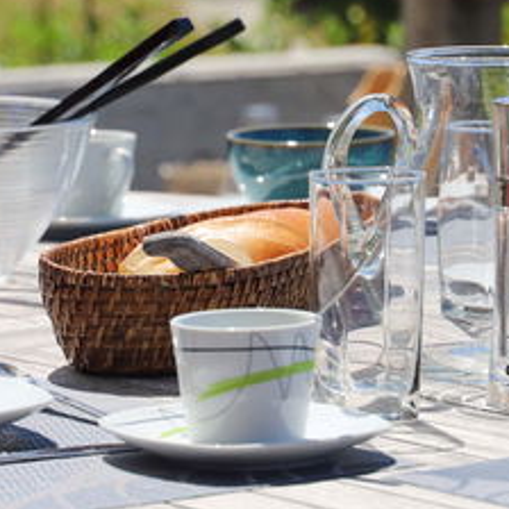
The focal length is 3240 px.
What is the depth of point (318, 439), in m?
1.765
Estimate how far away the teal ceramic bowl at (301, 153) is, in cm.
252.6
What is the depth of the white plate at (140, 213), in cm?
263.3
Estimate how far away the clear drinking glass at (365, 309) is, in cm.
187.8
